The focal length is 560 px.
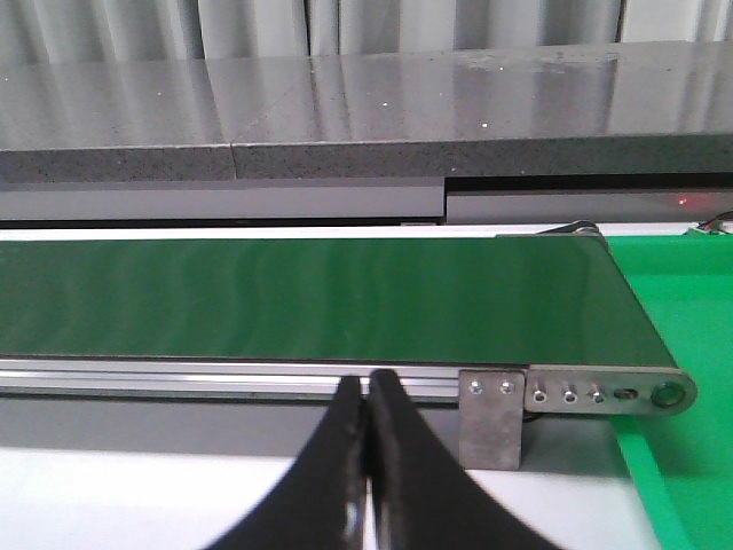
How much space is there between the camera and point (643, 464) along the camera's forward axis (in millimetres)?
279

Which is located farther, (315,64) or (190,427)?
(315,64)

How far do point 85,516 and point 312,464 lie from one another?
28.9 cm

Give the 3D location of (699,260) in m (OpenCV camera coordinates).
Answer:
(0.284, -0.001, 0.480)

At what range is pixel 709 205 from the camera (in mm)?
582

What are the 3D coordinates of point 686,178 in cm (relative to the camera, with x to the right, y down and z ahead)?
(32.8, -8.5, 57.7)

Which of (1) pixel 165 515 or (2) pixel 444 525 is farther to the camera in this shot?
(1) pixel 165 515

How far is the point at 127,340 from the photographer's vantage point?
12.91 inches

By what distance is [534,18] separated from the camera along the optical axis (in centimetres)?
107.2

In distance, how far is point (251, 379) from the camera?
12.16 inches

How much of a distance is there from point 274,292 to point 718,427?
0.279m

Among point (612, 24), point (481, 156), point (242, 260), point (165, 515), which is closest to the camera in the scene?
point (165, 515)

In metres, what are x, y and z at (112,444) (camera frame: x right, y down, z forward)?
(-0.155, 0.113, 0.353)

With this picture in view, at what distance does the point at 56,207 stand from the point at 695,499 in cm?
66.3

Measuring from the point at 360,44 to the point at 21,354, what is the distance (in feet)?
3.169

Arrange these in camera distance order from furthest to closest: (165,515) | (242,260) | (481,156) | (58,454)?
(481,156), (242,260), (58,454), (165,515)

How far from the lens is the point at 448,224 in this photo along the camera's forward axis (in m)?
0.624

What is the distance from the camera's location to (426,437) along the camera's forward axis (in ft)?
0.284

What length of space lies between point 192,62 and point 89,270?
0.806 m

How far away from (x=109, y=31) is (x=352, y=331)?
112.4 cm

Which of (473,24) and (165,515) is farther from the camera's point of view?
(473,24)

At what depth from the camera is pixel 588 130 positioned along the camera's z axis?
0.561 metres

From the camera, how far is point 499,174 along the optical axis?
56.8 centimetres
